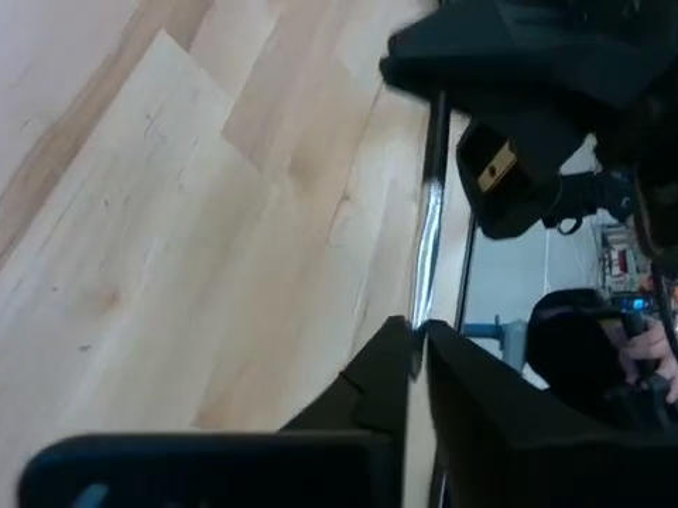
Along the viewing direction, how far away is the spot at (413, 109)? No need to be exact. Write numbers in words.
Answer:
Thirty-seven centimetres
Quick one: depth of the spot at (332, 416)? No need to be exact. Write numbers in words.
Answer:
Six centimetres
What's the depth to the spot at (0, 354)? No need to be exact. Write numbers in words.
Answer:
Fourteen centimetres
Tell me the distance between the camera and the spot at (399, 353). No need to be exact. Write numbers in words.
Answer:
Nine centimetres
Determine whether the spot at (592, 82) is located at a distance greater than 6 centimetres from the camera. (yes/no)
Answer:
Yes
